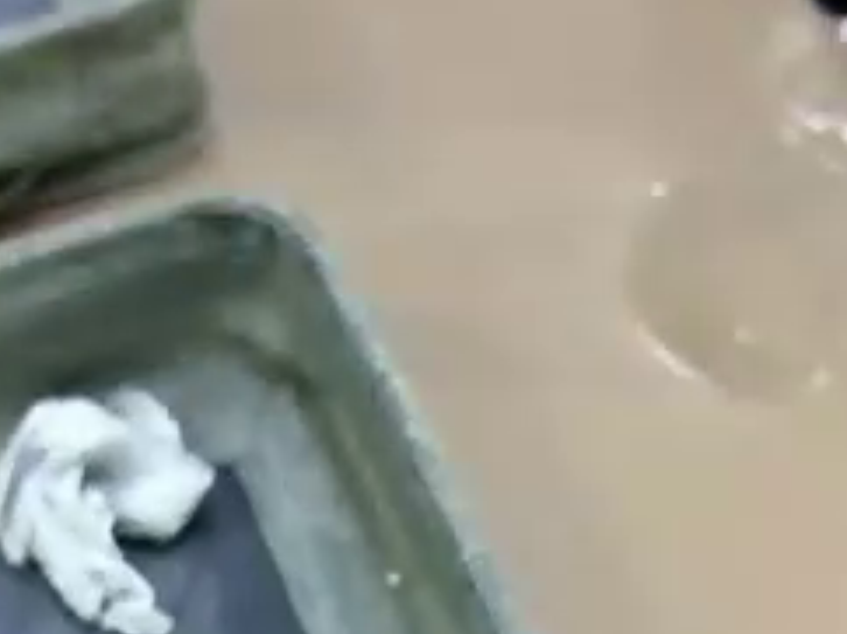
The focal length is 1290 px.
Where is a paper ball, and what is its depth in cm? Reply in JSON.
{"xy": [96, 509], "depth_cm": 34.0}
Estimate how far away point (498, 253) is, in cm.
43.0
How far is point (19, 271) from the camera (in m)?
0.316
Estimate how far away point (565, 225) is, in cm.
43.8
